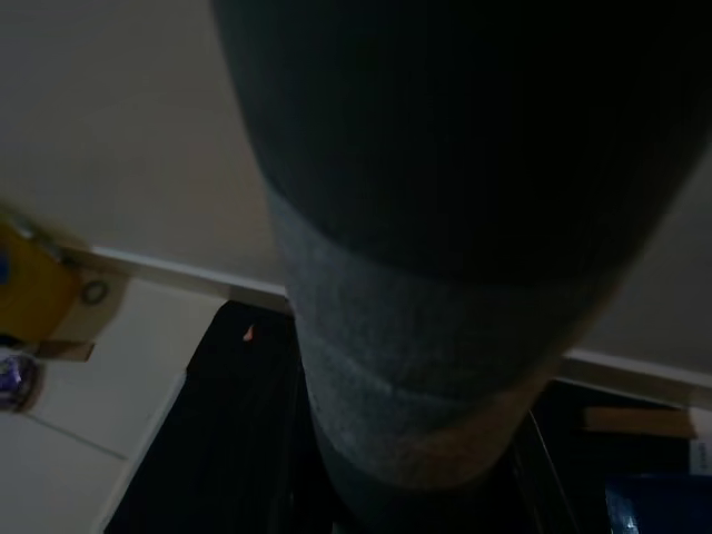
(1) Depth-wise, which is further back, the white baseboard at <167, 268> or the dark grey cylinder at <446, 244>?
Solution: The white baseboard
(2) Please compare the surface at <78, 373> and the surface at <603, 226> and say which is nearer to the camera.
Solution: The surface at <603, 226>
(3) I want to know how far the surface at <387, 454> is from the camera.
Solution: 6.6 centimetres
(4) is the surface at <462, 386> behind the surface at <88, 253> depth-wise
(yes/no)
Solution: No
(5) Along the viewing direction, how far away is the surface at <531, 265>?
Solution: 4.4 centimetres
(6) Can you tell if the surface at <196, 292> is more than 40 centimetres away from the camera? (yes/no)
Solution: Yes
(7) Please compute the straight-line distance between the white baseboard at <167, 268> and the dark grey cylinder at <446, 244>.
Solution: 87.8 centimetres
